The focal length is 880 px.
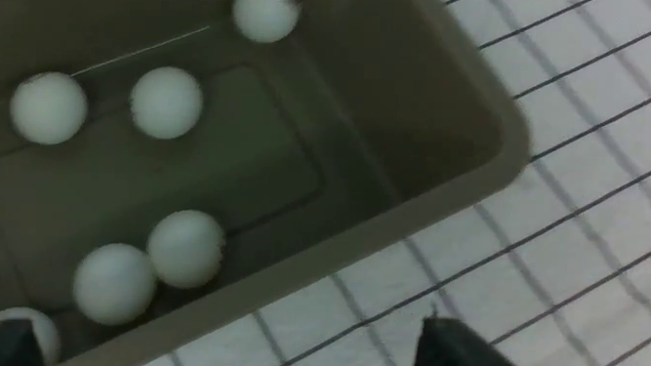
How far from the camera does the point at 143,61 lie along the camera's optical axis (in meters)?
0.521

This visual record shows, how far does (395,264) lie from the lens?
50.6 cm

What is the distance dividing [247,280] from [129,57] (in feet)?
0.664

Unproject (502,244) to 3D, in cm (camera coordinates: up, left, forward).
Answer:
(-3.5, -10.1, 52.9)

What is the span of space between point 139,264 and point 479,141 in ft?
0.590

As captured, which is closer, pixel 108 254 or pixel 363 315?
pixel 108 254

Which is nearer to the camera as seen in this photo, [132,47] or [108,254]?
[108,254]

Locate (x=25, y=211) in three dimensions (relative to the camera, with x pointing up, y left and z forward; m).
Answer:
(-0.016, 0.161, 0.462)

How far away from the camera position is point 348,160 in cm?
51.7

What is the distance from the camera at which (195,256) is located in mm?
439

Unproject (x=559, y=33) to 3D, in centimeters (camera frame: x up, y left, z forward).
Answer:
(10.2, -15.8, 62.6)

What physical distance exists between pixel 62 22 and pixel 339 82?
0.537ft

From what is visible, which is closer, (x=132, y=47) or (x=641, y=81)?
(x=132, y=47)

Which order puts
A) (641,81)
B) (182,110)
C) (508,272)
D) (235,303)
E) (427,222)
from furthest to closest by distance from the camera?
(641,81), (508,272), (182,110), (427,222), (235,303)

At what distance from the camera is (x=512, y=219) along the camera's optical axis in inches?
21.24

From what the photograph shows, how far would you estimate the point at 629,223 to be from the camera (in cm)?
55.7

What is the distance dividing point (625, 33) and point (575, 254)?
186 mm

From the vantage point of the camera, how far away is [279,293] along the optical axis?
382mm

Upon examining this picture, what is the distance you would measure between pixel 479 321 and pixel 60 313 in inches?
8.93

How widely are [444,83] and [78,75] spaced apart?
0.211 metres

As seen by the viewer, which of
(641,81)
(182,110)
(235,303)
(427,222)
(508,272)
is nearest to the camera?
(235,303)

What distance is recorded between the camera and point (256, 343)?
0.462m

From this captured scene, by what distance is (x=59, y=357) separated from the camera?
0.428 meters
